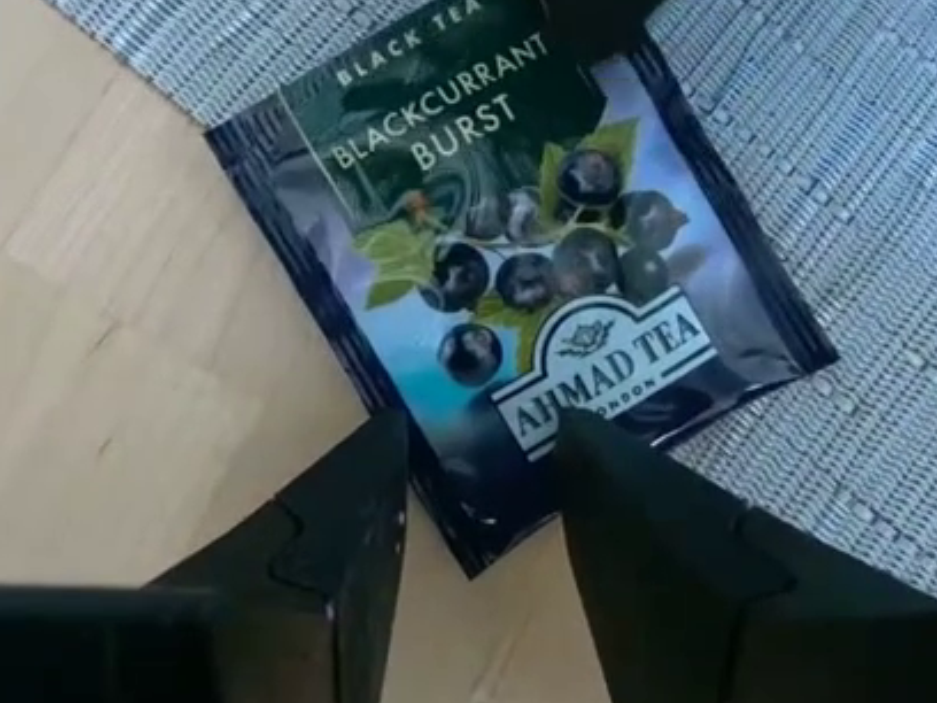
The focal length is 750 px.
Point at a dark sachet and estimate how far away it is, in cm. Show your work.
Location: (488, 189)
Edge pixels: (338, 355), (703, 137)
Span in the image = sqrt((703 - 338)^2 + (355 - 137)^2) = 425 px
Actual span ≈ 6.3 cm
Depth = focal length * actual span / span in the image = 750 * 6.3 / 425 = 11.1 cm
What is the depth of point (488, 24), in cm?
11.1
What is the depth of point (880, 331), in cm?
11.5
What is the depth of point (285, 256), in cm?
10.7
